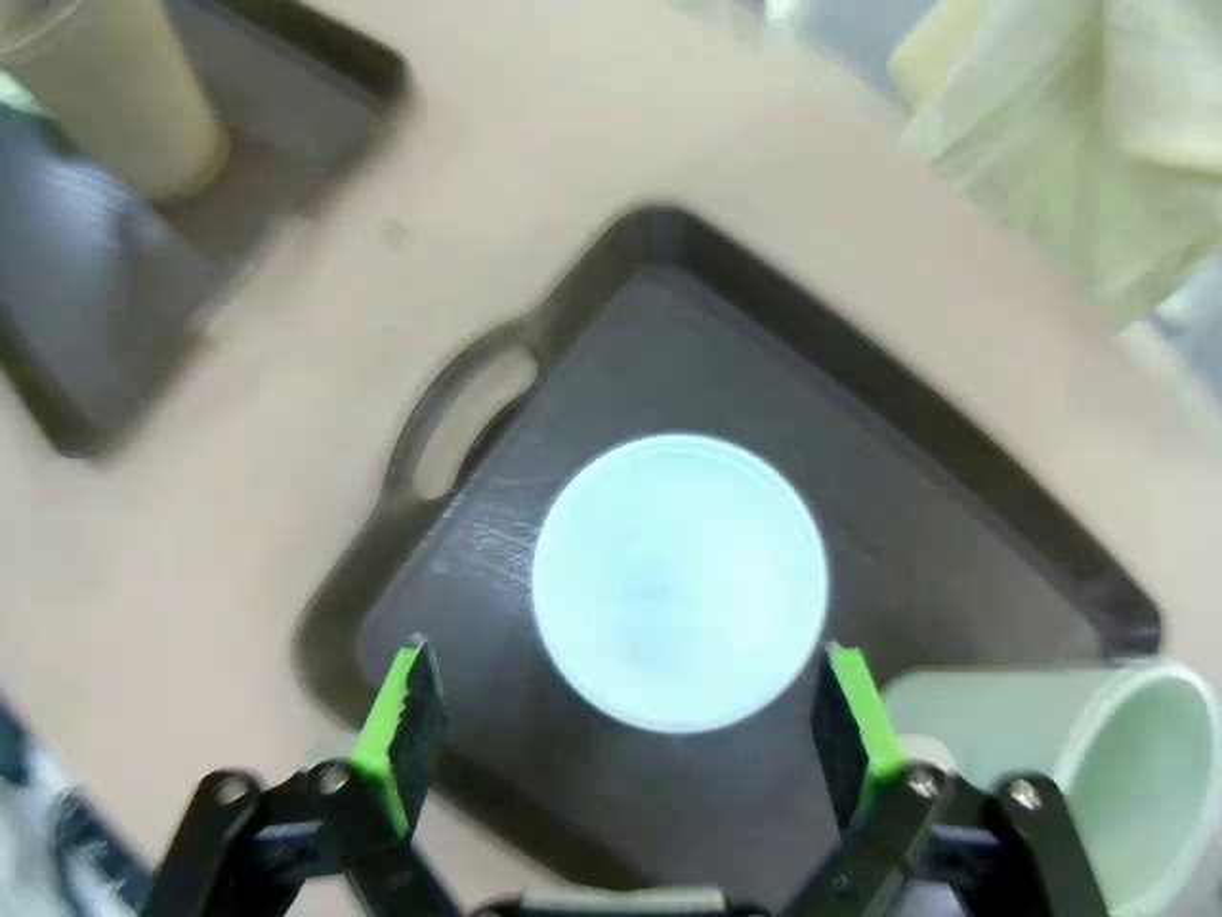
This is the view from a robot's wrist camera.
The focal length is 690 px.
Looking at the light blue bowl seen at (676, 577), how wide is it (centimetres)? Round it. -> 12
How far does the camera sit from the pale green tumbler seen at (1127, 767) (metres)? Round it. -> 0.20
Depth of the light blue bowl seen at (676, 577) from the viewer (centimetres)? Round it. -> 27
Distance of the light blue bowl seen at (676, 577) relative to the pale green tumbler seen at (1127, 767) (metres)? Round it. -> 0.20
